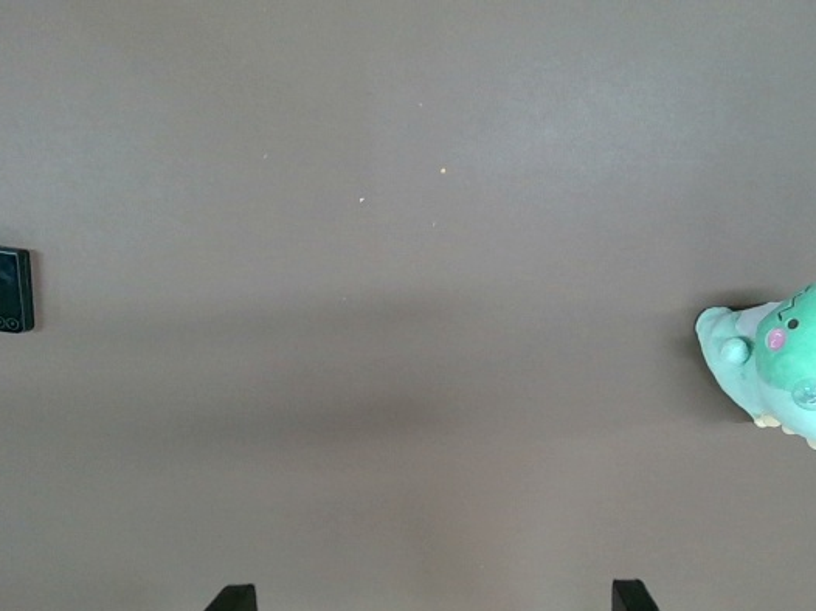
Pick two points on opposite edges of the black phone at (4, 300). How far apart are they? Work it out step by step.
Actual size ≈ 8.4 cm
Opposite edges: (4, 247), (4, 331)
Apparent size = 331 - 247 = 84 px
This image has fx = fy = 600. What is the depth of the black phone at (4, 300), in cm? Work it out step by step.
Depth = focal length × actual size / apparent size = 600 × 8.4 / 84 = 60.0 cm
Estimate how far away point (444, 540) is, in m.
0.67
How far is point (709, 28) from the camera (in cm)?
52.5
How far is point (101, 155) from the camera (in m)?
0.56
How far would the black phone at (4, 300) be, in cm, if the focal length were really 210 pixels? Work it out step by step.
Depth = focal length × actual size / apparent size = 210 × 8.4 / 84 = 21.0 cm
